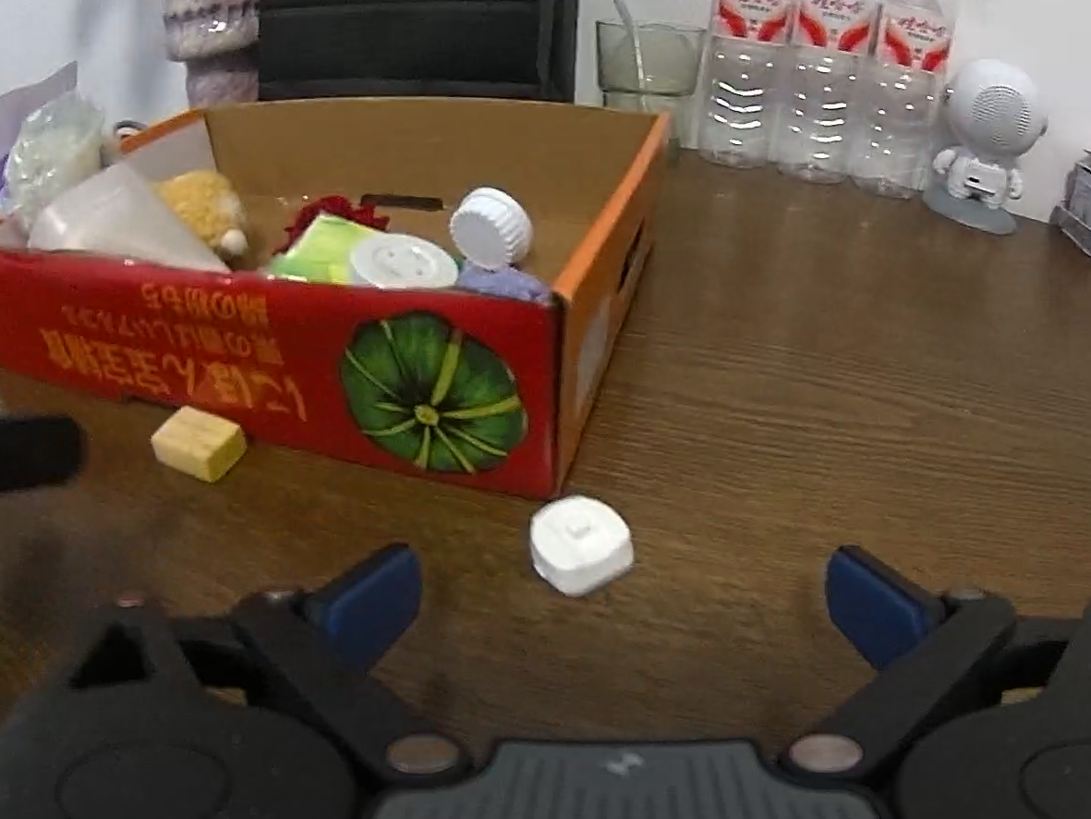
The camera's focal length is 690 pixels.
**Question:** A hand sweeping in sideways from the right side of the frame would come level with which one first, the yellow plush or the white cap at (488, 225)?
A: the white cap B: the yellow plush
**Answer:** A

**Question:** Splitting the picture with one vertical line so the white cap at (488, 225) and the yellow plush land on different sides, which side gets the white cap at (488, 225): right or left?
A: right B: left
**Answer:** A

